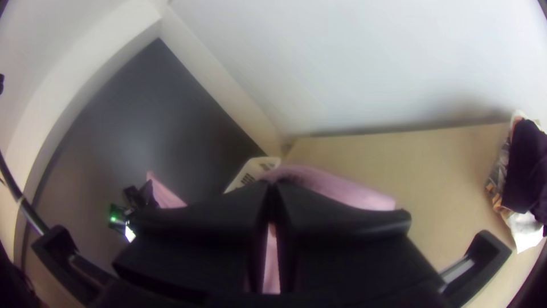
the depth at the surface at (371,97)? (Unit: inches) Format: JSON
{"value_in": 29.8}
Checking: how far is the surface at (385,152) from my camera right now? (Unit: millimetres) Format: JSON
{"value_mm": 622}
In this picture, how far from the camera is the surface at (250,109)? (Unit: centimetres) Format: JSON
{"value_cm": 150.9}
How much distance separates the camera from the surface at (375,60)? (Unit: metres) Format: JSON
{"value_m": 0.619}
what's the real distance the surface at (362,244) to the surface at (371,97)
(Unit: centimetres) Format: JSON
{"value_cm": 83.8}
